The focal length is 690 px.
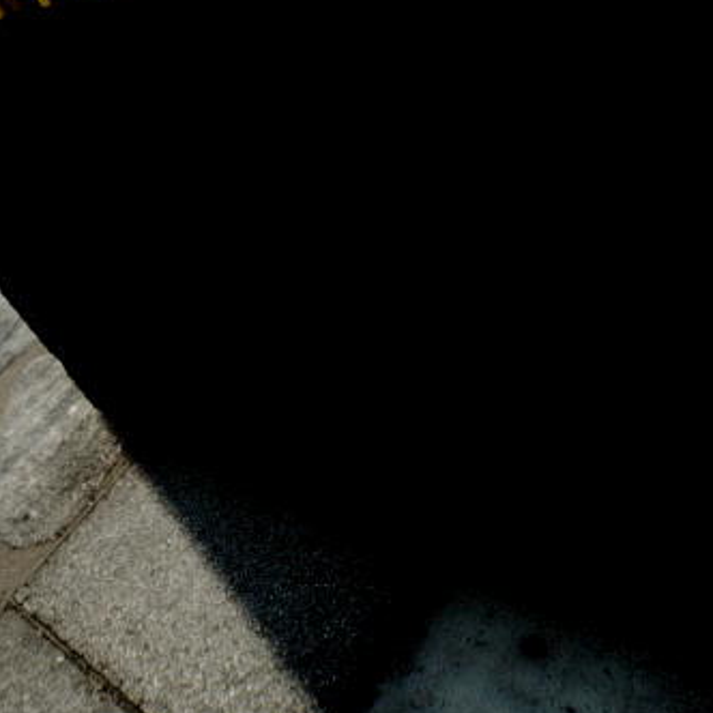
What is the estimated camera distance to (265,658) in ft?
9.74

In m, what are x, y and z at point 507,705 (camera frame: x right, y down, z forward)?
(0.52, 1.22, 2.57)

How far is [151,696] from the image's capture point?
3.00 meters

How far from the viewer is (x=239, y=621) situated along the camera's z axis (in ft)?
10.3

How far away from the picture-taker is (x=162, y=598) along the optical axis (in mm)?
3345

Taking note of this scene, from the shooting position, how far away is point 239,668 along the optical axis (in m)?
2.97

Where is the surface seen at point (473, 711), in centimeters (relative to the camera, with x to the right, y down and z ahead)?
(40, 126, 259)

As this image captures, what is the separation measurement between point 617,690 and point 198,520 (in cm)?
207

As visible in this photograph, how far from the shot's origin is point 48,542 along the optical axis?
152 inches

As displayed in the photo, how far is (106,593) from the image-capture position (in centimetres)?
347

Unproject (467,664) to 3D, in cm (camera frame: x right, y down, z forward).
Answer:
(40, 115, 271)

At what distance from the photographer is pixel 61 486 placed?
4.16 meters

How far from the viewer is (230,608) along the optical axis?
319 centimetres
